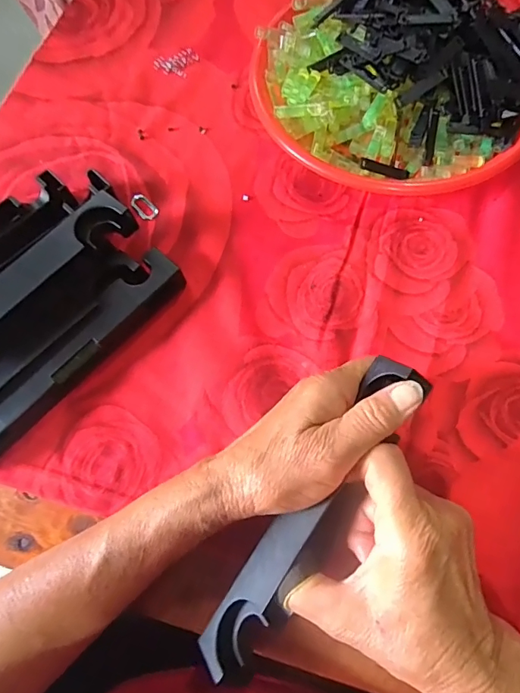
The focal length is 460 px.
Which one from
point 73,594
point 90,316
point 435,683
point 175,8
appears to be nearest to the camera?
point 435,683

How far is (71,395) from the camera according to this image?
1.123 feet

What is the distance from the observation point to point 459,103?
1.194 feet

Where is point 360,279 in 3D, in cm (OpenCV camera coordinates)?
(8.0, -5.3, 35.4)

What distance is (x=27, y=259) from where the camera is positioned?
33.1 cm

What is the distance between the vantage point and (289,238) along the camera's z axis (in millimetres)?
374

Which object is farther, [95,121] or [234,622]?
[95,121]

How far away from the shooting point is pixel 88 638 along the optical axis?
259 mm

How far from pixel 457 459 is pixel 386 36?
338 millimetres

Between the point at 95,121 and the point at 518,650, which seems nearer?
the point at 518,650

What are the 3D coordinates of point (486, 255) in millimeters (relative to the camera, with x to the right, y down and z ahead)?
(181, -73, 350)

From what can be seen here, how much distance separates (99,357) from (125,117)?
0.237m

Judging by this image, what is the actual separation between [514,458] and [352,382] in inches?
5.22

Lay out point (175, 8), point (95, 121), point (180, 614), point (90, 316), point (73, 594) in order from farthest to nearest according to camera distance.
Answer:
1. point (175, 8)
2. point (95, 121)
3. point (90, 316)
4. point (180, 614)
5. point (73, 594)

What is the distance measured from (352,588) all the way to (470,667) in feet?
0.213

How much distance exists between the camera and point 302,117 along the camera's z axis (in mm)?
385

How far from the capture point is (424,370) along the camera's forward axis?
32.5 centimetres

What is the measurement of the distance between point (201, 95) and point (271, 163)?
0.103 meters

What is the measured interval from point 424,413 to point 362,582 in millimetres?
130

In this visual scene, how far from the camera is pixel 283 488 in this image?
237 mm

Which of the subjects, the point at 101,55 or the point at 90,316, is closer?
the point at 90,316

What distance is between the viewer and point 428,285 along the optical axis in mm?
348

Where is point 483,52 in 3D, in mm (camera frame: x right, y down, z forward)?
(183, -240, 356)
